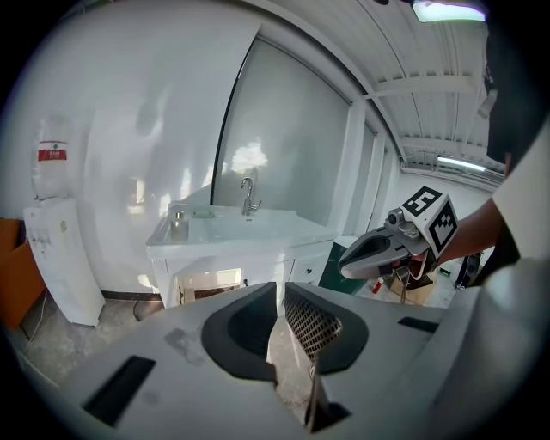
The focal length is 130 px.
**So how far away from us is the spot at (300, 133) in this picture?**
1156mm.

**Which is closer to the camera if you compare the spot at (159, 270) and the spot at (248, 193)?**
The spot at (159, 270).

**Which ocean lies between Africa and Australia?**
The Indian Ocean

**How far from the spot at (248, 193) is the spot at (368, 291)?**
1860mm.

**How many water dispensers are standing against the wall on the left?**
There is one water dispenser.

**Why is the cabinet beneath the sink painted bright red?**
It isn't red; it's white.

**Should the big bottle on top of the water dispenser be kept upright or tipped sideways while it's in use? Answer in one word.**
Upright

